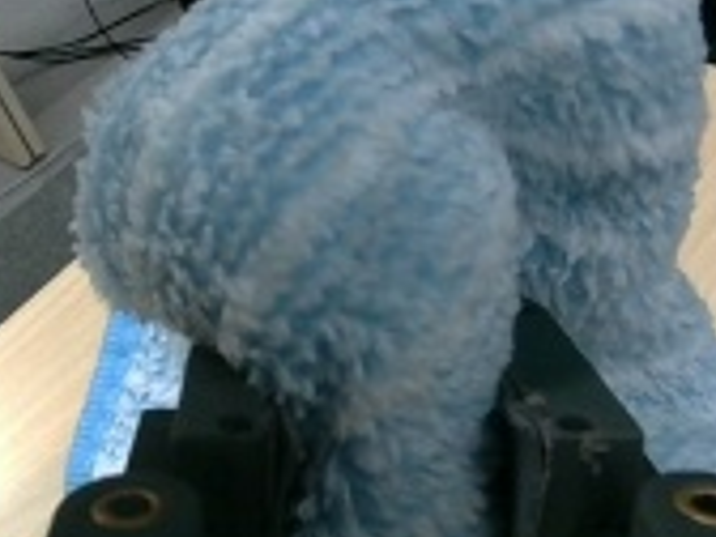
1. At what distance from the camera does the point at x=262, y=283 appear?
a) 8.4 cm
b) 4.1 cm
a) 8.4 cm
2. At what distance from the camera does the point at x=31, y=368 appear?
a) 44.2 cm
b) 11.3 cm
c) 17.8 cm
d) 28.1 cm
a) 44.2 cm
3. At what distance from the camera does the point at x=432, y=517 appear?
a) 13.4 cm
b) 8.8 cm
b) 8.8 cm
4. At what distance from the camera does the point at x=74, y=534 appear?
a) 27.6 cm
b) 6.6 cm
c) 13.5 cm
b) 6.6 cm
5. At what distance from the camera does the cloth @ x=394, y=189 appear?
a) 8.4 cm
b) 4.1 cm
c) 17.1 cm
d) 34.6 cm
a) 8.4 cm
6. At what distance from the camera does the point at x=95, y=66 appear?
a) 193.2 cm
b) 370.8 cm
a) 193.2 cm
